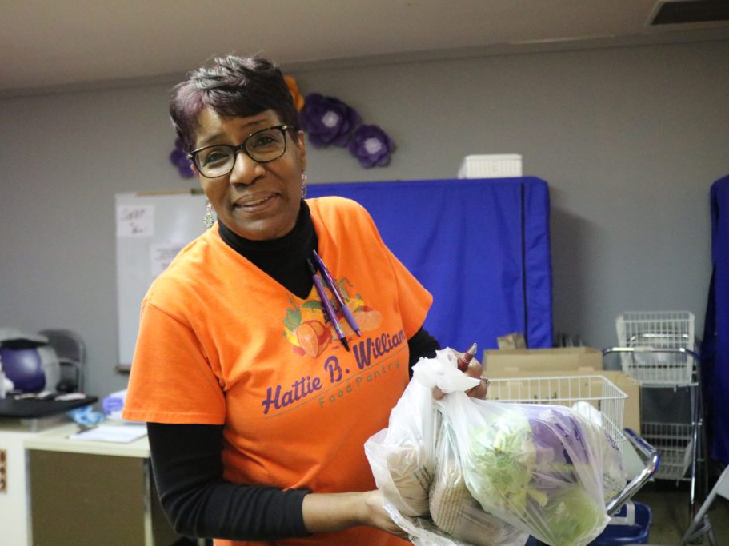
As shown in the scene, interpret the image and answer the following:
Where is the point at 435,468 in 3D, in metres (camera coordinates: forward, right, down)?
(0.72, 0.09, 0.25)

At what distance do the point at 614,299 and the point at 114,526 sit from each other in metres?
2.87

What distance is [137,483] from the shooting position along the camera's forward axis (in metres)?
2.35

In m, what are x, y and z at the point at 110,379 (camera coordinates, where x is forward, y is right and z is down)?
(4.00, -1.78, 0.75)

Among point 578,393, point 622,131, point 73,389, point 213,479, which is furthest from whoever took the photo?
point 73,389

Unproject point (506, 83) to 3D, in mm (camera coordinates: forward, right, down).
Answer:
(3408, 845, -1131)

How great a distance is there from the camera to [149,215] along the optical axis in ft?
12.6

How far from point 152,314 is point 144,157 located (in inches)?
135

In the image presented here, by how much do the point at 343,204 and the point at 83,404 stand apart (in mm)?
2261

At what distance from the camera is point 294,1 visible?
270 cm

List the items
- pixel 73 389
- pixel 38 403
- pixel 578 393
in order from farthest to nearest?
pixel 73 389
pixel 38 403
pixel 578 393

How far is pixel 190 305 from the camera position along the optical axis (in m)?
0.83

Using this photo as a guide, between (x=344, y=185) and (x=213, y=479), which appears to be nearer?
(x=213, y=479)

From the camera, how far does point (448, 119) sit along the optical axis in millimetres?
3484

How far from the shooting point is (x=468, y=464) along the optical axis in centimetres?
68

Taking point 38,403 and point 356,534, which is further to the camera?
point 38,403

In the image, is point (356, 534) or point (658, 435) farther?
point (658, 435)

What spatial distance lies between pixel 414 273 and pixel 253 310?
2061 millimetres

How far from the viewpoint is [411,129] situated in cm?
353

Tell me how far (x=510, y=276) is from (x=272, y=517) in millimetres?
2205

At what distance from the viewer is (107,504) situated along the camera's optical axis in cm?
239

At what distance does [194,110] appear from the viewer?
86 cm

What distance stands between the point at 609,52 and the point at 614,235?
41.7 inches
